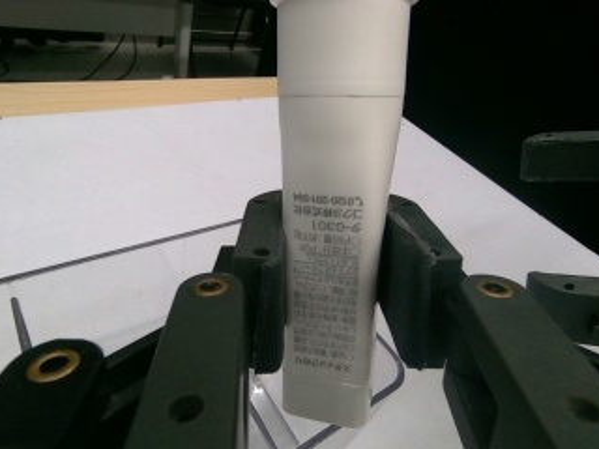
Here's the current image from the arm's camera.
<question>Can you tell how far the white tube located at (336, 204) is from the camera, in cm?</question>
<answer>Around 8.7 centimetres</answer>
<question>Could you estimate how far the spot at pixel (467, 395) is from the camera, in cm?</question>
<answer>Around 7.0 centimetres</answer>
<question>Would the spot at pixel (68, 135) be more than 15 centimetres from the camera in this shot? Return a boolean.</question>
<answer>True</answer>
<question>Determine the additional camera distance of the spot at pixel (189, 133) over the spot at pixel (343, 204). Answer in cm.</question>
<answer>Around 25.0 centimetres</answer>
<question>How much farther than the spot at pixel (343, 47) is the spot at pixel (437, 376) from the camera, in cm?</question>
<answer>Around 14.5 centimetres</answer>
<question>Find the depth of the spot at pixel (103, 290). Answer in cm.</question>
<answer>Around 20.8 centimetres</answer>
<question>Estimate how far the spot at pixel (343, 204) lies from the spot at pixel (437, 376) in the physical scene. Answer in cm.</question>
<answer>Around 17.4 centimetres</answer>
